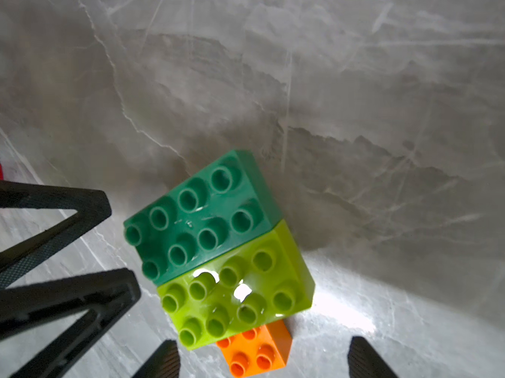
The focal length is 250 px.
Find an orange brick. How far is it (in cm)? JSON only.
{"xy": [257, 349], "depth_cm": 12.8}
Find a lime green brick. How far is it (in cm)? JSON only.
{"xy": [249, 287], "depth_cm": 10.1}
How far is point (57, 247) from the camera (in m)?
0.136
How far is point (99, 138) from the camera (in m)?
0.159
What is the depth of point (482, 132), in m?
0.100
